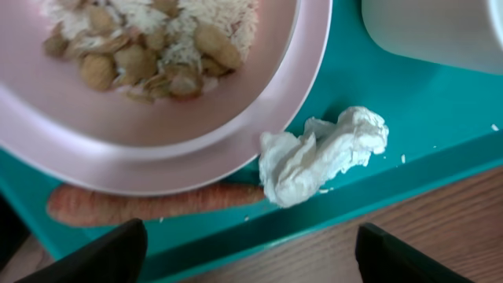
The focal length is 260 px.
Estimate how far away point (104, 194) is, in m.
0.139
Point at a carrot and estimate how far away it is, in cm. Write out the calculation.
Position in the image: (81, 207)
Opposite edges: (46, 205), (251, 204)
Span in pixels = √((251 − 46)² + (205 − 204)²) = 205 px
Actual span ≈ 11.2 cm
Distance from the camera = focal length × actual span ÷ span in pixels = 260 × 11.2 ÷ 205 = 14.2 cm
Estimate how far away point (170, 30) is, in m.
0.109
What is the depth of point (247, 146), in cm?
14.0
